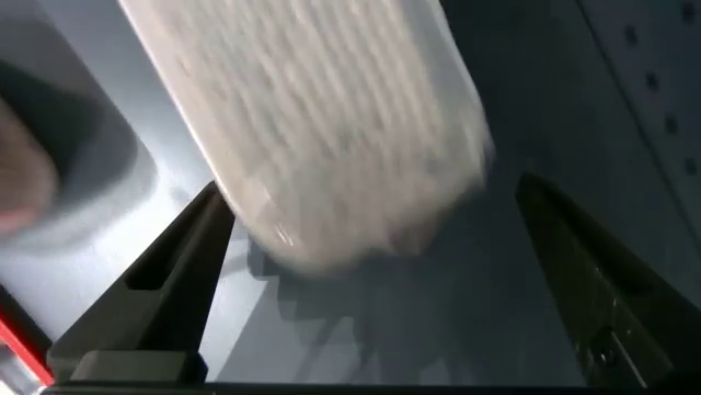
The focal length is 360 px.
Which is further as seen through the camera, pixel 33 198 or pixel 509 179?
pixel 509 179

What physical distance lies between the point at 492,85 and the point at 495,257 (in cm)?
8.3

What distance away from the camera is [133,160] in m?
0.151

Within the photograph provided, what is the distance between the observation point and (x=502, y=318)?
0.179 meters

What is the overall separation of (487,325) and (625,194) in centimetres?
9.9

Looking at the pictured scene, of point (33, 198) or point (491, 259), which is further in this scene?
point (491, 259)

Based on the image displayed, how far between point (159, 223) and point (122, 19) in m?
0.087

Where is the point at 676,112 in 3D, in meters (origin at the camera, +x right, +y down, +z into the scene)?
(0.156, -0.040, 0.172)

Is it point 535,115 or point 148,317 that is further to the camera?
point 535,115

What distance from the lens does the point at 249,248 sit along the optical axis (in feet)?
0.507

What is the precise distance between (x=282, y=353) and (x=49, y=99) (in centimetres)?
14.5

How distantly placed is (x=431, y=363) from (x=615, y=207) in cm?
12.4

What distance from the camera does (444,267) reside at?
0.171 metres

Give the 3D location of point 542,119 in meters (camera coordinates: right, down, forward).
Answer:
(0.095, -0.037, 0.176)

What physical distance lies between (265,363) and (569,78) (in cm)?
19.6

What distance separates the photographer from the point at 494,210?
0.174 metres

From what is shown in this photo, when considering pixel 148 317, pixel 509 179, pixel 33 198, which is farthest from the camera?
pixel 509 179

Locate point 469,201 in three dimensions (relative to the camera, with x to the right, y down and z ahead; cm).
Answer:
(5.7, 0.3, 17.2)

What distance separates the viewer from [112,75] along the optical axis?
151mm

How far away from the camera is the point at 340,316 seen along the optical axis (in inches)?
6.37

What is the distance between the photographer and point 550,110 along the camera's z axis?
0.578ft

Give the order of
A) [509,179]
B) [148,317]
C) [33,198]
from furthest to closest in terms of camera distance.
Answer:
[509,179], [33,198], [148,317]

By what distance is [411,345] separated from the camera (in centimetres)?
16.9
